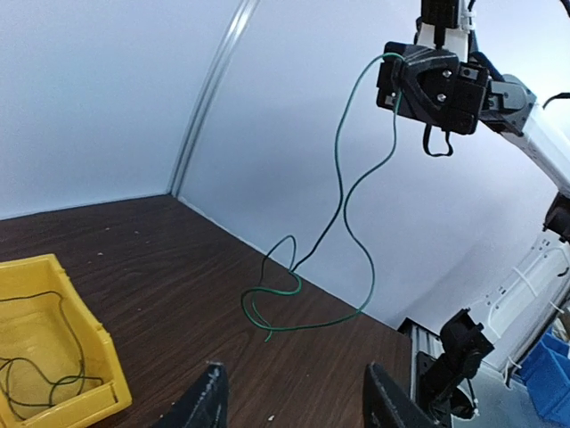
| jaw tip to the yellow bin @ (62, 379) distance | 281 millimetres |
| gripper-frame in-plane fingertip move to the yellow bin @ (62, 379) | 233 millimetres to the left, then 144 millimetres down |
